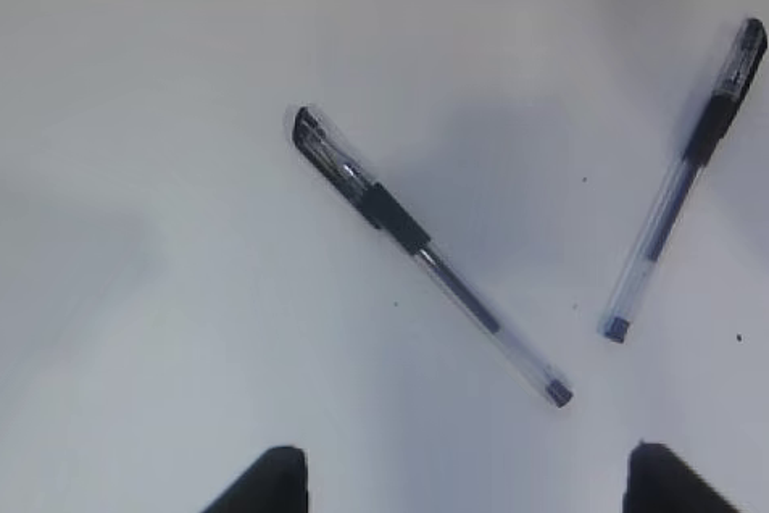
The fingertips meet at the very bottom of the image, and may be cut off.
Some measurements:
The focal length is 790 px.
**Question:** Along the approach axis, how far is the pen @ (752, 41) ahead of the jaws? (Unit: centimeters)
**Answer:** 25.0 cm

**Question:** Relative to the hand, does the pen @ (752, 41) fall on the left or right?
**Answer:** right

